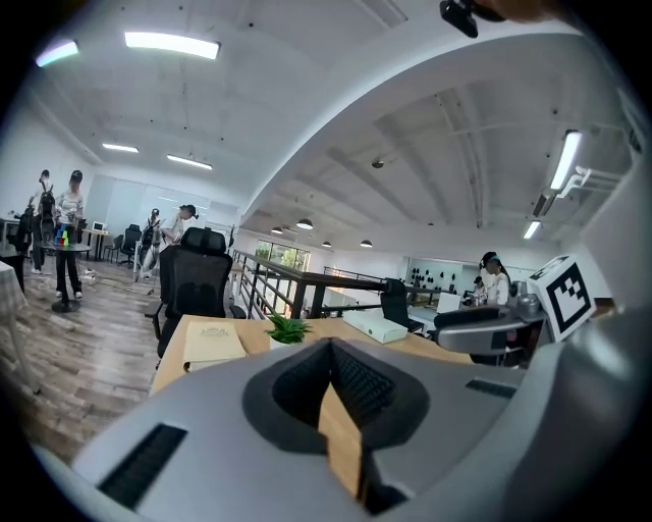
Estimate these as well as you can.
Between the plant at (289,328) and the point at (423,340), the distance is 82 cm.
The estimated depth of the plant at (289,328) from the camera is 42 cm.
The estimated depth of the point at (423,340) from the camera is 78 cm.
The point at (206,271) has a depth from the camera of 104 cm.
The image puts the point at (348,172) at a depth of 373 cm.
